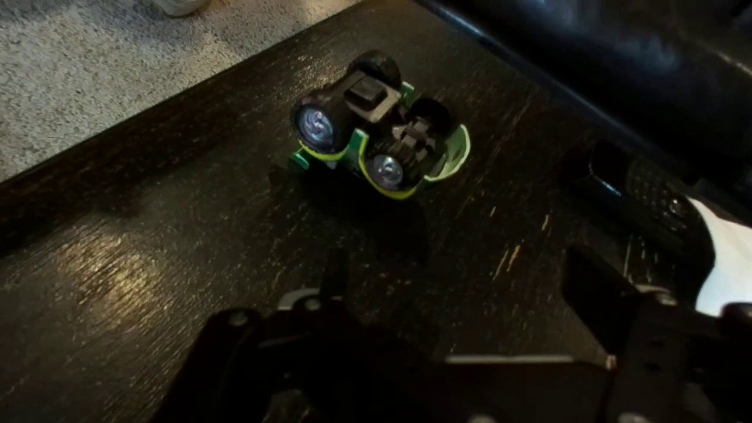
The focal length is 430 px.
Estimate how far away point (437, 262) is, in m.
0.223
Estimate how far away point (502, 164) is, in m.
0.288
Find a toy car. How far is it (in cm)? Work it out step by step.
Position in the image: (405, 135)
Endpoints: (319, 89), (424, 185)
Size in the image = sqrt((424 - 319)^2 + (185 - 89)^2) = 142 px
True size ≈ 6.8 cm
Depth = focal length * true size / size in the image = 430 * 6.8 / 142 = 20.6 cm
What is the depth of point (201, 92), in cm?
23.3
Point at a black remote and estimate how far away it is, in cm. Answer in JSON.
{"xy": [652, 200], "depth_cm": 29.7}
